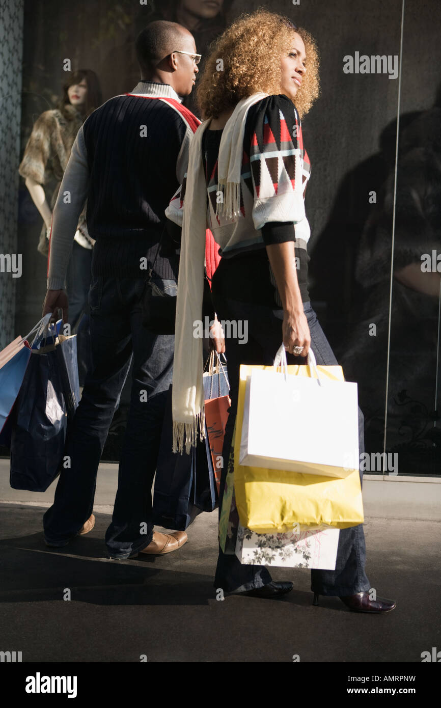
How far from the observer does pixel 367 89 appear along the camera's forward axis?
13.2 feet

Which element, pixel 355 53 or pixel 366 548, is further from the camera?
pixel 355 53

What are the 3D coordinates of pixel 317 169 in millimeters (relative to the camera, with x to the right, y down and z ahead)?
(553, -1049, 4129)

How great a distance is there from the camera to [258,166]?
217cm

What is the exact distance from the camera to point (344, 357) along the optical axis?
4188mm

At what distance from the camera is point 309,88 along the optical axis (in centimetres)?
257

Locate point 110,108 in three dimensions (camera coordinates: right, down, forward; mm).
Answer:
(-459, -1028, 3033)

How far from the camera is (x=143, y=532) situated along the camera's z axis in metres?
3.06

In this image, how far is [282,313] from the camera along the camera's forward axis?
232 centimetres

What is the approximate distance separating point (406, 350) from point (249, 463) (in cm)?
225

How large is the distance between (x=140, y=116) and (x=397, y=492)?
2.27m

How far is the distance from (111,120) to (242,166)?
1014mm

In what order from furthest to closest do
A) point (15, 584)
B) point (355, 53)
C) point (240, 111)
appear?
1. point (355, 53)
2. point (15, 584)
3. point (240, 111)

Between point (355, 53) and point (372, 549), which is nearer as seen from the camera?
point (372, 549)

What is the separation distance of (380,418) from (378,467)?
295 mm

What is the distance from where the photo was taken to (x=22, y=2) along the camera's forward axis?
13.6 ft

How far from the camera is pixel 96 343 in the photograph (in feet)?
10.2

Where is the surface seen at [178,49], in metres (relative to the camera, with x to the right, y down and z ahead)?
(-0.18, -1.30, 3.08)

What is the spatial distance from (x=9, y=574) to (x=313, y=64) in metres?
2.27

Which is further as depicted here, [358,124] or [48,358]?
[358,124]

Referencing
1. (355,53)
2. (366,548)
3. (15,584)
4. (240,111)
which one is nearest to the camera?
(240,111)

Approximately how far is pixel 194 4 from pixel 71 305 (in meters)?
1.84
